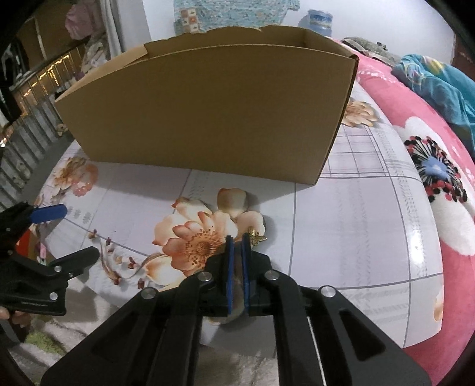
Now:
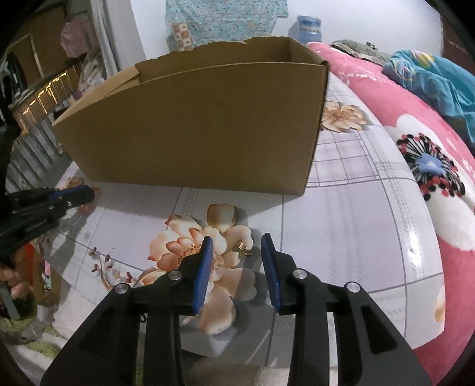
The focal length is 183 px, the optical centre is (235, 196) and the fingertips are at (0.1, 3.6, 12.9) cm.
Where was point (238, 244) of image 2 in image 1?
[250, 230]
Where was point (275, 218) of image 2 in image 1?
[287, 207]
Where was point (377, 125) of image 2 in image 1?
[387, 124]
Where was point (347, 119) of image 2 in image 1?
[358, 114]
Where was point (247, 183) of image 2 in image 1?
[258, 169]
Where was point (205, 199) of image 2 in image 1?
[215, 183]
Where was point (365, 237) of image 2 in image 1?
[374, 231]
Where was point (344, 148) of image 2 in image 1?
[355, 142]
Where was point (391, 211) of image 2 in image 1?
[399, 208]
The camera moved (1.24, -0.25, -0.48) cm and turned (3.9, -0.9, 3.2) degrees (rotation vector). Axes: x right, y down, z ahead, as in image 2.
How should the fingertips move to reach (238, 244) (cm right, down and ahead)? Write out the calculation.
Match in image 1: (250, 230)
Lens distortion: small
With the camera's turn undone = (250, 230) rotated by (-3.9, 0.9, -3.2) degrees = (255, 242)
Shift in x = 255 − 238 = 17 px
Pixels from centre = 255 − 235 = 20 px
Depth = (focal length × move right − pixels from centre × move ahead) / shift = (183 × 1.24 − 20 × (-0.48)) / 17 = (226.92 − (-9.6)) / 17 = 236.52 / 17 = 13.9 cm
Right of the camera ≈ 0.3 cm
Down from the camera ≈ 3.8 cm
From the fingertips = (right, down, depth) − fingertips = (0.3, 3.8, 13.9) − (0.1, 3.6, 12.9) = (0.2, 0.2, 1.0) cm
Would the fingertips close on that exact spot? maybe
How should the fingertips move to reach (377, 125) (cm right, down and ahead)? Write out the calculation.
Match in image 1: (387, 124)
Lens distortion: too large to triangulate
Depth ≈ 17.9 cm
Right of the camera ≈ 19.5 cm
Down from the camera ≈ -9.7 cm
From the fingertips = (right, down, depth) − fingertips = (19.5, -9.7, 17.9) − (0.1, 3.6, 12.9) = (19.4, -13.3, 5.0) cm
Would the fingertips close on that exact spot? no
